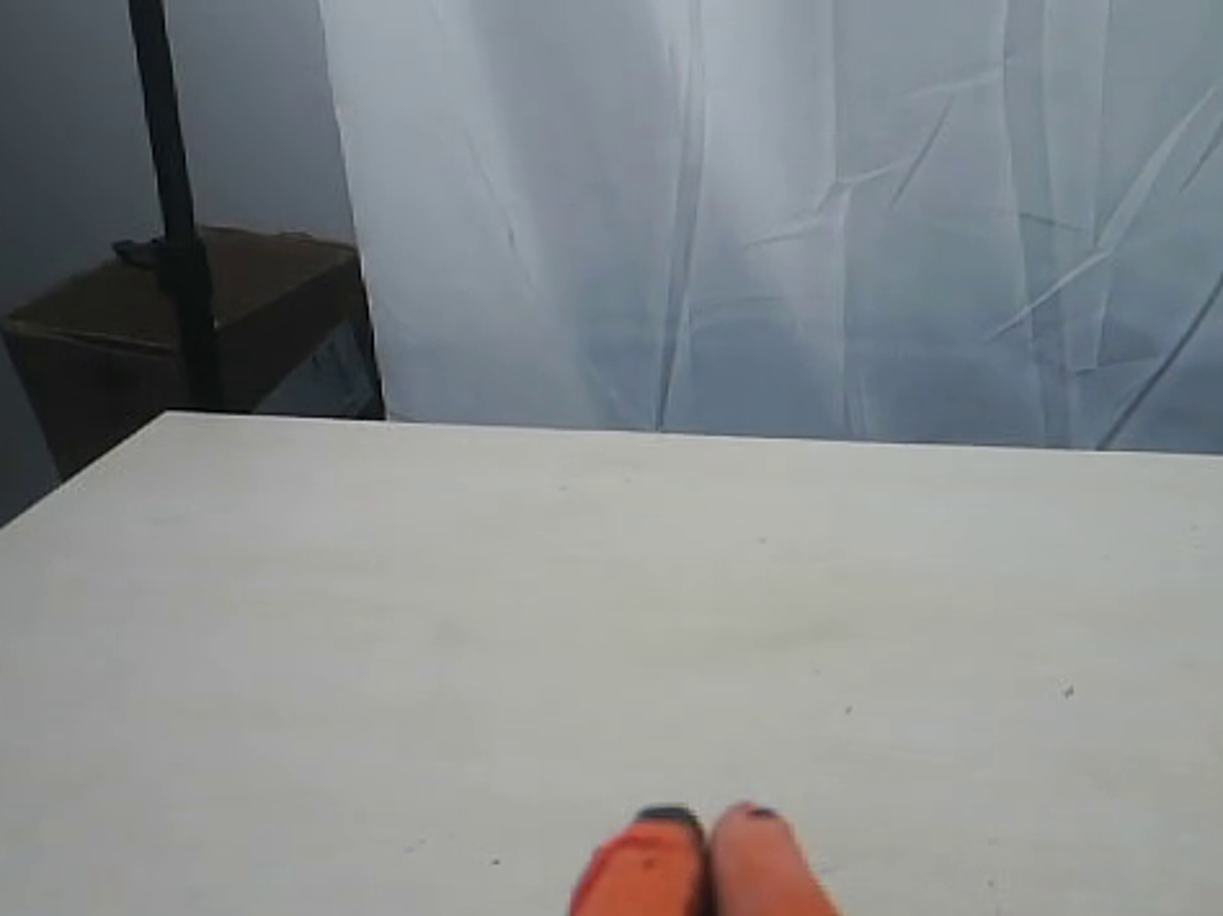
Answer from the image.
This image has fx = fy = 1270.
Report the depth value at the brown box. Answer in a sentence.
The brown box sits 88.5 centimeters from the camera.
